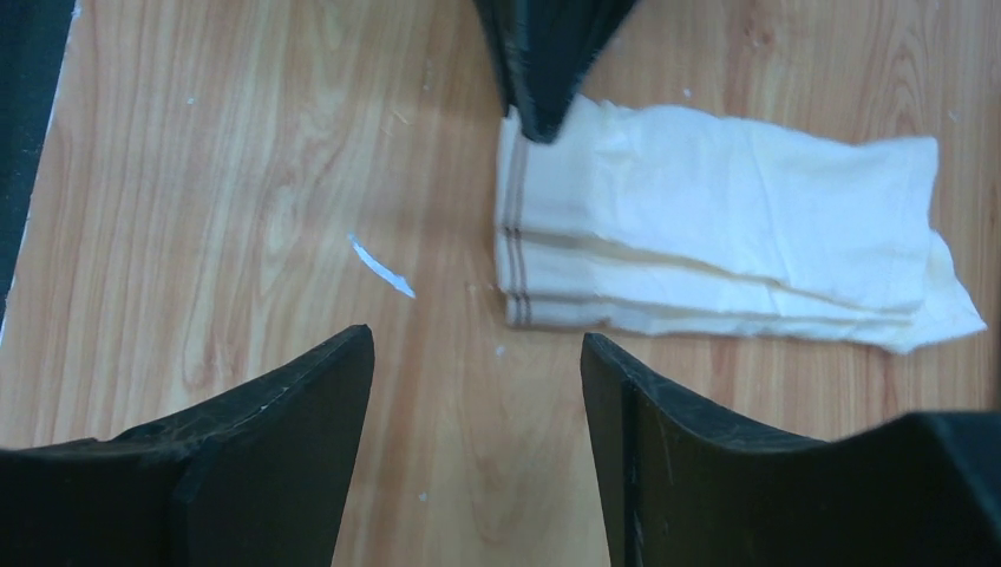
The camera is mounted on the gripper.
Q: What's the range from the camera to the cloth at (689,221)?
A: Approximately 8.1 in.
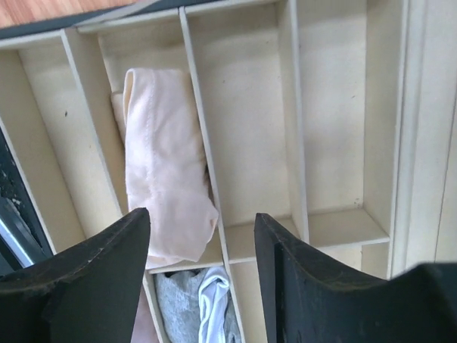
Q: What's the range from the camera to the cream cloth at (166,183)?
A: Approximately 7.0 in.
